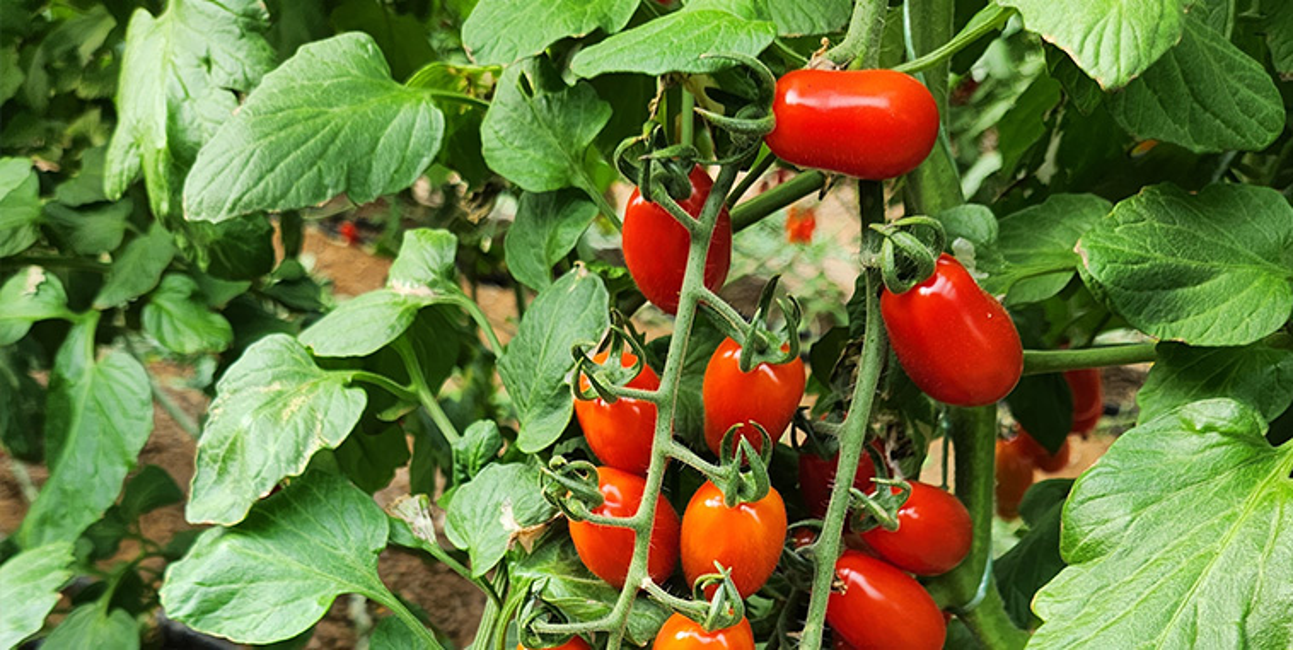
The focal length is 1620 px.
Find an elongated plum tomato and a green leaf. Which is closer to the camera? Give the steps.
Elongated plum tomato: at (853, 121), depth ≈ 37.1 cm
Green leaf: at (318, 135), depth ≈ 46.3 cm
Comparison: 37.1 < 46.3
Answer: elongated plum tomato
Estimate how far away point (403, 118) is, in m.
0.48
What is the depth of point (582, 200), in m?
0.48
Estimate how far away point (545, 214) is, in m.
0.49
